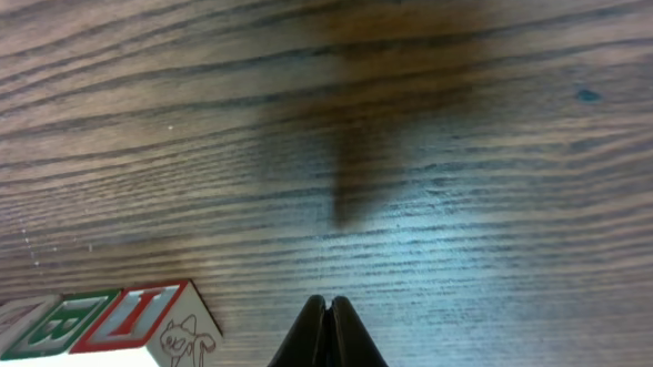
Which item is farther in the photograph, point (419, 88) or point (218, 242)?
point (218, 242)

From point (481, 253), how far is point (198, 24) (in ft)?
0.33

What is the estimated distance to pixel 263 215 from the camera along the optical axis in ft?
0.36

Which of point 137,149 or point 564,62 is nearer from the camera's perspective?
point 564,62

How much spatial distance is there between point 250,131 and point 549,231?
0.288 feet

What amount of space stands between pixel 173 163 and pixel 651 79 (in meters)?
0.12

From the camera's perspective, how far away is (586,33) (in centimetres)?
7.8

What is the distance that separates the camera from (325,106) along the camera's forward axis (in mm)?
93

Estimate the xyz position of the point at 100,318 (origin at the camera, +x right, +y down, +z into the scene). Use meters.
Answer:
(-0.078, 0.047, 0.123)

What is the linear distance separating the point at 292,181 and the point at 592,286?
9.4 centimetres

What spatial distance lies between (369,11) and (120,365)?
0.12 metres

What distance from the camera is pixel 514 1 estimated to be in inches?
3.04

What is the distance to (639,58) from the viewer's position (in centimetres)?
7.8

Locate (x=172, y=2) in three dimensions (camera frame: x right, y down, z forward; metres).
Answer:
(-0.038, -0.044, 0.087)

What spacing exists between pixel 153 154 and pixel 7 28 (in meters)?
0.05

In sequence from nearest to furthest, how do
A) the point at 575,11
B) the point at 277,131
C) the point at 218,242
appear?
1. the point at 575,11
2. the point at 277,131
3. the point at 218,242

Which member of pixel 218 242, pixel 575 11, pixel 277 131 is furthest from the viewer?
pixel 218 242

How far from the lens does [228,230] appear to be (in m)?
0.12

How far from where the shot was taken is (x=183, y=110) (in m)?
0.10

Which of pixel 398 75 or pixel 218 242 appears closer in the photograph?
pixel 398 75

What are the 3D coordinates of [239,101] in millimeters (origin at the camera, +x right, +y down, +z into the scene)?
(-23, -22, 96)

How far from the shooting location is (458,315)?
0.387ft

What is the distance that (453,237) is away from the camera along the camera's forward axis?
105mm
